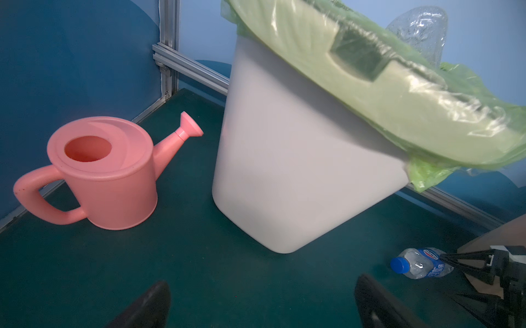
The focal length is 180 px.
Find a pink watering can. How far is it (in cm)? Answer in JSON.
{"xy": [108, 162], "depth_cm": 19.9}
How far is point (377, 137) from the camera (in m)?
0.14
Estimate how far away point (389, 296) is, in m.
0.07
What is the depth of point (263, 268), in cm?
31.2
